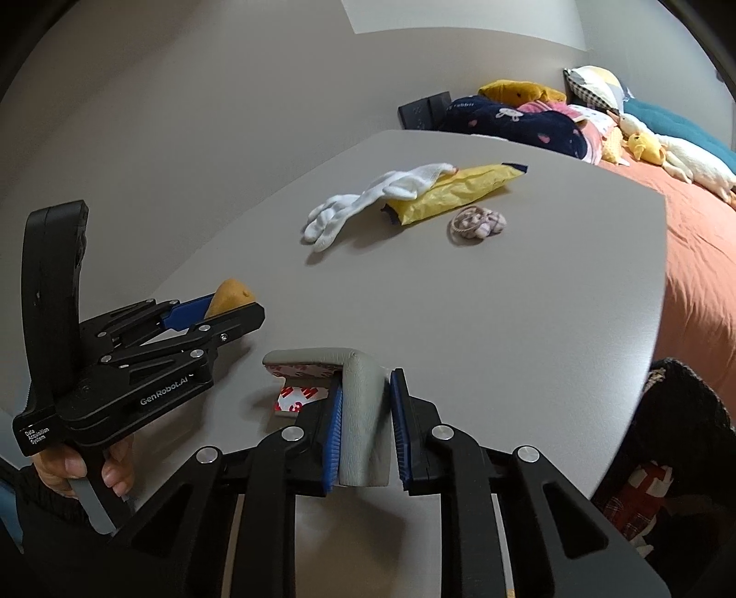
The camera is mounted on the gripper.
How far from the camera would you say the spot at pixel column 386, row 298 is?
199mm
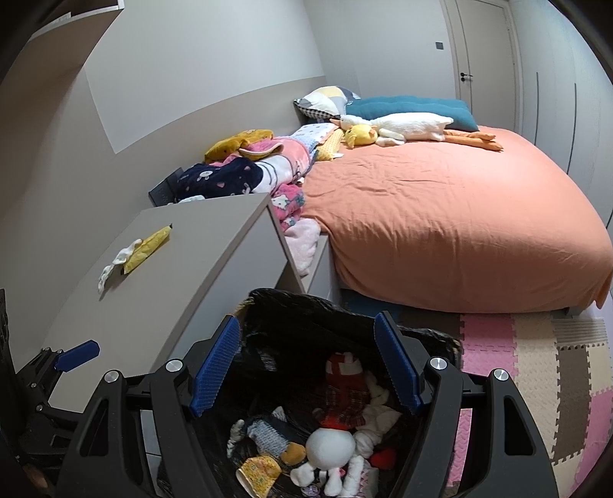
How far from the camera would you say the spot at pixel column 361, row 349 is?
341mm
